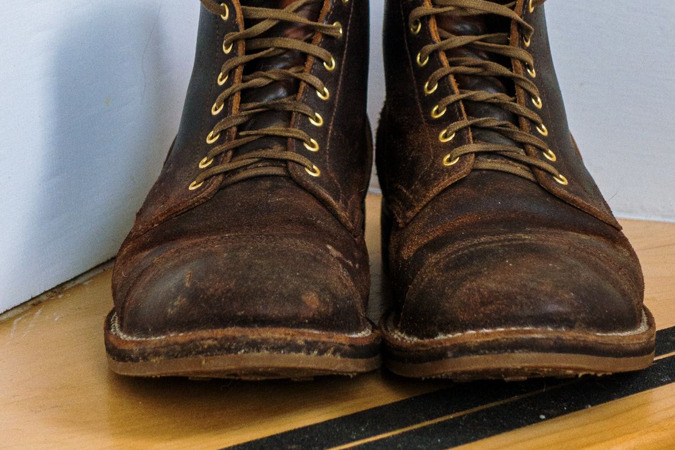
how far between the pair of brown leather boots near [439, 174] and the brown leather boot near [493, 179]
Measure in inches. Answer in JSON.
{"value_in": 1.0}

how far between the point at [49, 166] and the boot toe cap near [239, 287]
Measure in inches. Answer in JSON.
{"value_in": 6.3}

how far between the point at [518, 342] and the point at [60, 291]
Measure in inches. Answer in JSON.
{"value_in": 9.8}

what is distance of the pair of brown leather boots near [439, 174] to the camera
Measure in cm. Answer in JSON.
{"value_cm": 59.8}

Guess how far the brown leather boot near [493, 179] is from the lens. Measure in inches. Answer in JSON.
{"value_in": 23.1}

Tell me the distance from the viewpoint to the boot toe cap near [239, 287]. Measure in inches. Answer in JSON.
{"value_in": 20.7}

